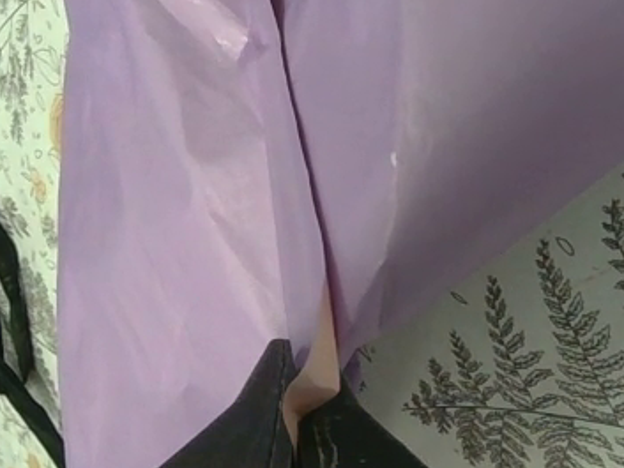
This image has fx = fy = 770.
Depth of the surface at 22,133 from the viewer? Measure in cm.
37.9

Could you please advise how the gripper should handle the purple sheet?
Please hold it gently by an edge and move it slowly, so that it doesn't tear or crease further.

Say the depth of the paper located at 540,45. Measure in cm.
12.4

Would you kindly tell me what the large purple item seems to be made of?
It seems to be made of thin, smooth paper or a similar sheet material.

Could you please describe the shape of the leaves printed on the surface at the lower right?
Feathery, fern-like fronds

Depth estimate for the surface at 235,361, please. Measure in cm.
16.3

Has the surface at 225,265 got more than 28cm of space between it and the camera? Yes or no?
no

